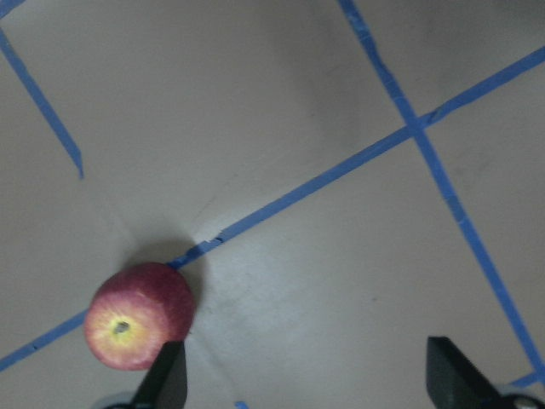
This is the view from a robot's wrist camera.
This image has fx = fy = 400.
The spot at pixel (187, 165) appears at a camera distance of 31.6 centimetres.
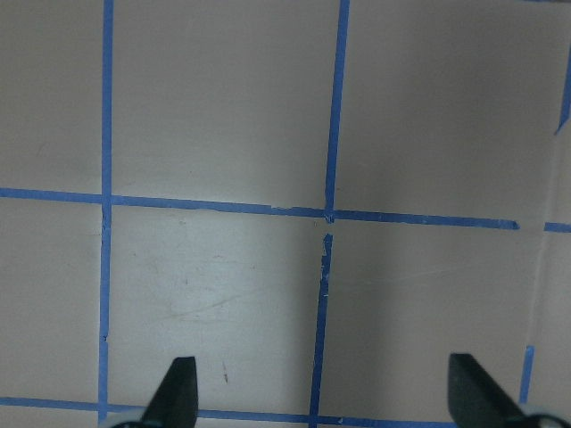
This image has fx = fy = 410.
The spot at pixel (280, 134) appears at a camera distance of 43.7 centimetres.
